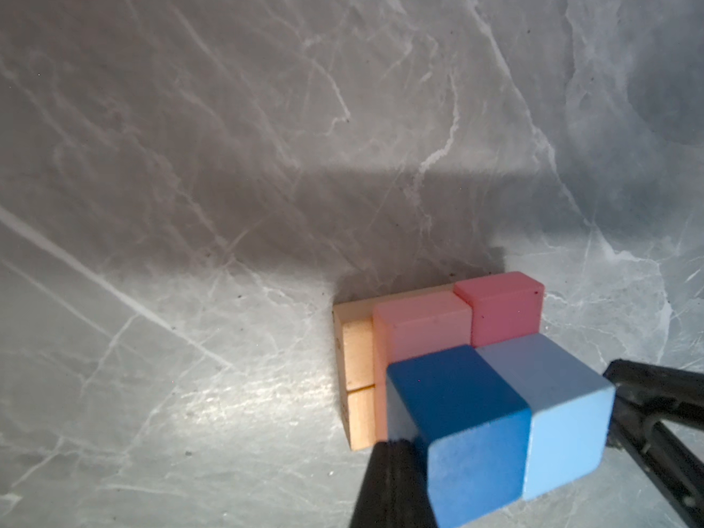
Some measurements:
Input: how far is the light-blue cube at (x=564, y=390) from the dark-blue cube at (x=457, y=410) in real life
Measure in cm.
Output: Estimated: 3.3 cm.
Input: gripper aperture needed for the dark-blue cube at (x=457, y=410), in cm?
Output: 3.1 cm, roughly.
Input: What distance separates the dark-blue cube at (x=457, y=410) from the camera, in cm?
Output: The camera is 9.1 cm from the dark-blue cube at (x=457, y=410).
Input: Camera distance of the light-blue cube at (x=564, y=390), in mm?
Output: About 101 mm from the camera.
